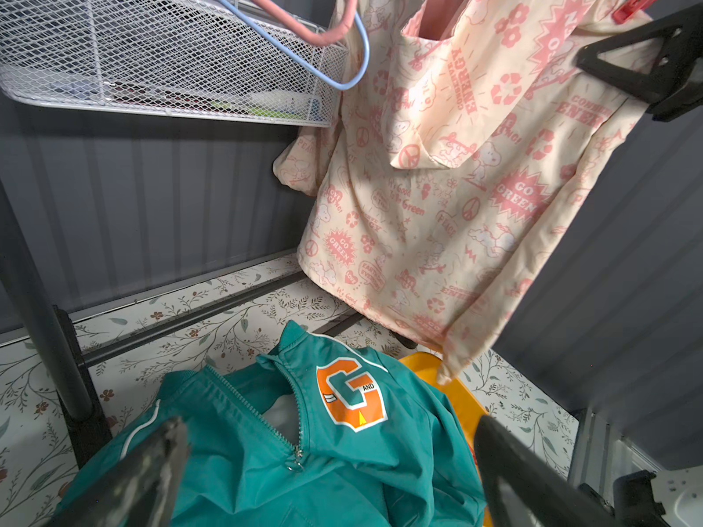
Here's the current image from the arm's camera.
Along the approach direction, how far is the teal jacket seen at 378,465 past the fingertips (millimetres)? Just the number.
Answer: 114
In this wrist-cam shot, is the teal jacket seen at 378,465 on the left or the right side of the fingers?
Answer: right
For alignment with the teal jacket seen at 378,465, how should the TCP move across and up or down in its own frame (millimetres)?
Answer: 51 to the right; 211 down
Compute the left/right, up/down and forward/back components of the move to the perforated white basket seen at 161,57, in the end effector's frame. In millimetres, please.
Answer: 169 to the left; 128 up; 295 forward
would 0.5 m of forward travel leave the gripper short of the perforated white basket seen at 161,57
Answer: No
